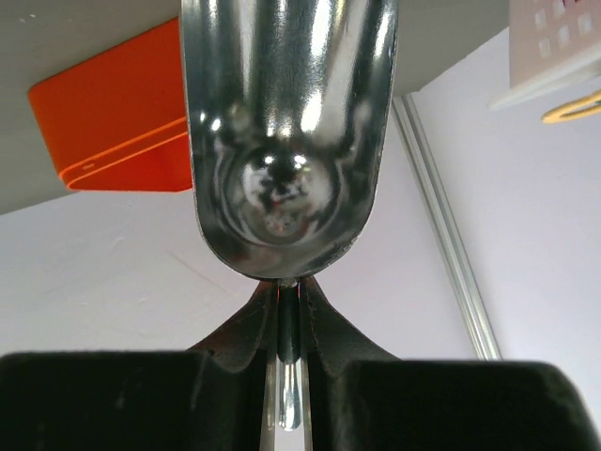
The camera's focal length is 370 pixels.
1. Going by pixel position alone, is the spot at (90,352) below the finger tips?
Yes.
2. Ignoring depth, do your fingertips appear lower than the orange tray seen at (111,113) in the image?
Yes.
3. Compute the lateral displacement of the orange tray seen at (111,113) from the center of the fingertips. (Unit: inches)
Left 4.1 in.
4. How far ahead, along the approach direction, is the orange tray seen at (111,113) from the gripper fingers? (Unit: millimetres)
104 mm.
